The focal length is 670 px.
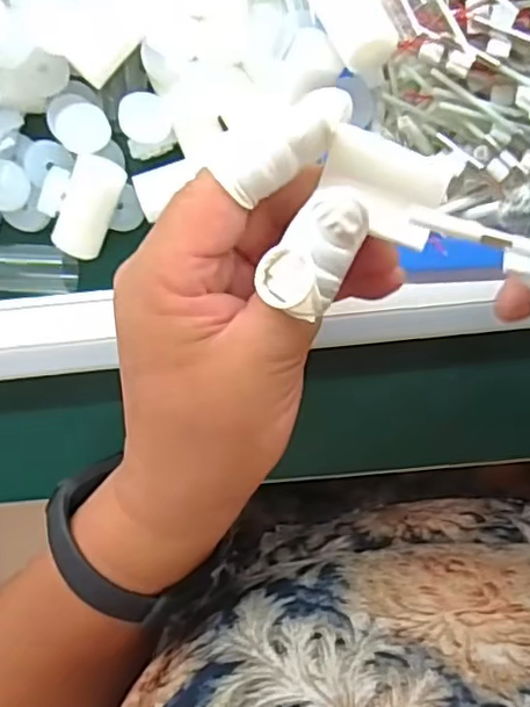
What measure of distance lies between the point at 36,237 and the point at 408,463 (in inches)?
8.42

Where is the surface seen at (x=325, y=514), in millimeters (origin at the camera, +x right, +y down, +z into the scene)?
(33, 89, 357)

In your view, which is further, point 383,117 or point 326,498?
point 326,498

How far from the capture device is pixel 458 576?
256 millimetres

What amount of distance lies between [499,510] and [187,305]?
0.699 feet

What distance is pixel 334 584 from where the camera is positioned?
0.842ft

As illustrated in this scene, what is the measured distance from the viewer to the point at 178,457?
0.730 feet

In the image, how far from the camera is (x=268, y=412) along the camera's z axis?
22.1 centimetres

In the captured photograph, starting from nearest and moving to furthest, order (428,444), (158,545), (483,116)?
(158,545) < (483,116) < (428,444)

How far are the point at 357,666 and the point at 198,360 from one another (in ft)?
0.395

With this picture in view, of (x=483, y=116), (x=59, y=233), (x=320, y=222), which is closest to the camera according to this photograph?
(x=320, y=222)

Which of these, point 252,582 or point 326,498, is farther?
point 326,498

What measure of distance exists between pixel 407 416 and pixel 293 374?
0.145 metres

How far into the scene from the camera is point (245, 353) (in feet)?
0.706

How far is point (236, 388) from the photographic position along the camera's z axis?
21.6 centimetres

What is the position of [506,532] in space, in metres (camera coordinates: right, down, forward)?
(0.123, 0.092, 0.321)

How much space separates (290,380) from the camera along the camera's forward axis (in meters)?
0.222

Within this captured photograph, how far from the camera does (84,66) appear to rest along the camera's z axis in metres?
0.294

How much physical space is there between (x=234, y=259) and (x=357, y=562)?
0.437 feet

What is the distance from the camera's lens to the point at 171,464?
0.224 metres

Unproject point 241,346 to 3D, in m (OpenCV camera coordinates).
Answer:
(-0.007, -0.001, 0.215)

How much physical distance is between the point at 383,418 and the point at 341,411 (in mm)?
23
